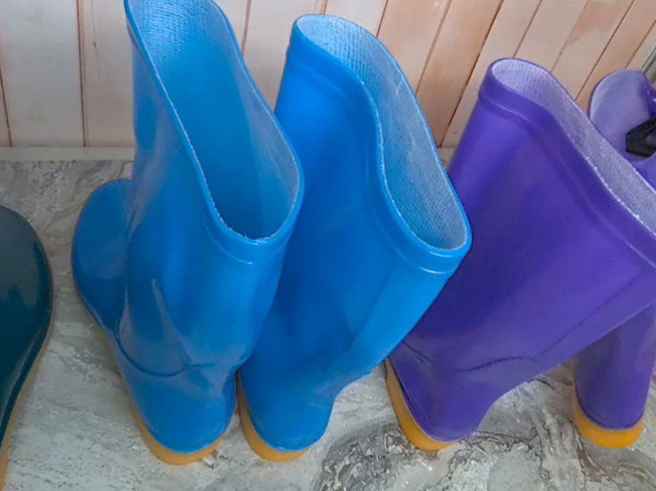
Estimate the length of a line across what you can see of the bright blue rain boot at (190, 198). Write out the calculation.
Physical size ~ 25.6 cm
Endpoints: (142, 429), (228, 24)
Size in the image = sqrt((228 - 142)**2 + (429 - 24)**2) = 414 px
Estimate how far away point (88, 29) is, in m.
0.517
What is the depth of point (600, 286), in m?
0.335
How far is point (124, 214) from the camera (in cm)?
47.2
